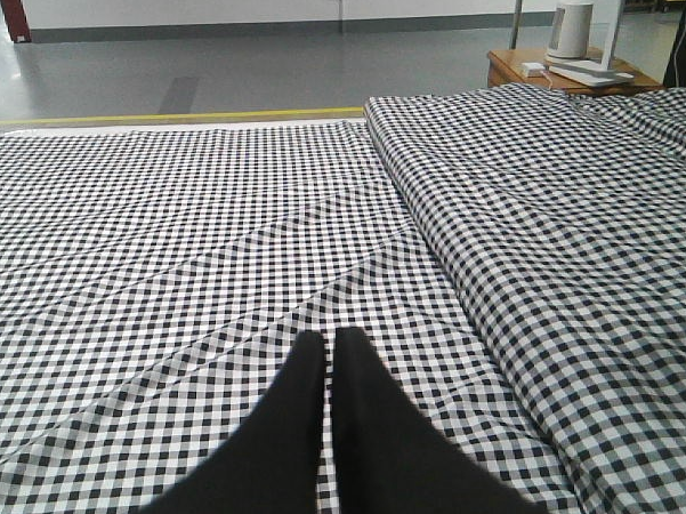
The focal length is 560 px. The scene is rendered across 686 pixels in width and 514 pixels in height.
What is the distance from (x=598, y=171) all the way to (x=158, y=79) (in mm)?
3238

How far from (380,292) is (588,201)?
0.363 meters

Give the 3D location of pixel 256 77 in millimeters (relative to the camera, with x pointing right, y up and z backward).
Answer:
(-565, 1171, -3606)

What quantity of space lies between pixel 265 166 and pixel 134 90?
8.494 feet

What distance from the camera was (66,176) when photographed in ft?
3.957

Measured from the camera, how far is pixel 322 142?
1.351 m

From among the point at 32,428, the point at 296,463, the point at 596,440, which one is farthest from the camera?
the point at 32,428

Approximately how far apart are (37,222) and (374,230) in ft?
2.063

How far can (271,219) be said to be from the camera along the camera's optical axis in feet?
3.397

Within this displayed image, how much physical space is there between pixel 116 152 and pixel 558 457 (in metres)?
1.130

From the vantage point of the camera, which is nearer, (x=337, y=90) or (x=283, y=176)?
(x=283, y=176)

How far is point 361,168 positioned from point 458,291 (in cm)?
48.2

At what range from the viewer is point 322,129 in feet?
4.658

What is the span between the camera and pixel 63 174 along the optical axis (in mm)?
1218

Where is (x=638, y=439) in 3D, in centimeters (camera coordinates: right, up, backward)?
(26.8, -16.5, -53.3)

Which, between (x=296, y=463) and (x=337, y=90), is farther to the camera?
(x=337, y=90)

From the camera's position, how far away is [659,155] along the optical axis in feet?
3.371

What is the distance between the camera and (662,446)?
52.5 centimetres

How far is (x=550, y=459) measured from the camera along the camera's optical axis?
0.604 m

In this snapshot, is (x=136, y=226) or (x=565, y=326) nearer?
(x=565, y=326)

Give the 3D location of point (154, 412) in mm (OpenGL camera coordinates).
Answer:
(-216, -178, -654)

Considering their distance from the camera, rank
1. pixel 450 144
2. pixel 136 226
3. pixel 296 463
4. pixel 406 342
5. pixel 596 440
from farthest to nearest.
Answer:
pixel 450 144, pixel 136 226, pixel 406 342, pixel 596 440, pixel 296 463

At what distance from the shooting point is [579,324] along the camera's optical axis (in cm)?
65.6
